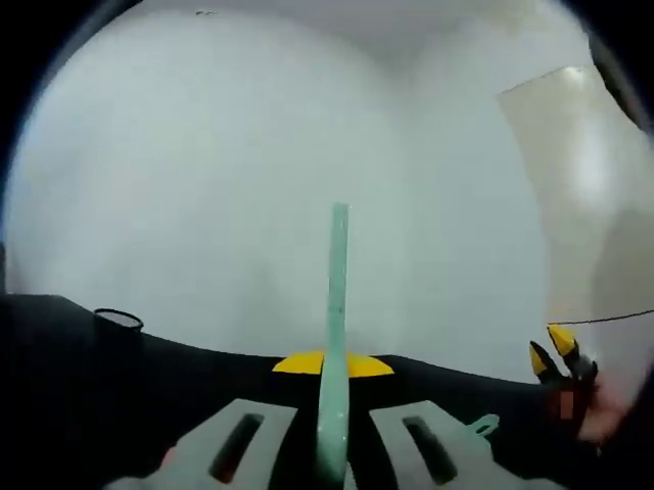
Operator: closer to camera: the pale green broom handle seen at (335, 338) or the plain white wall seen at (226, 174)?
Robot: the pale green broom handle
Operator: Which is closer to where the photo was taken from, point (456, 133) or point (259, 364)?
Robot: point (259, 364)
Operator: Need depth of point (255, 238) from the camera.
Robot: 54.7 cm
Operator: How long would a straight line from the plain white wall seen at (226, 174) to point (229, 214) be?
Robot: 12.1 cm
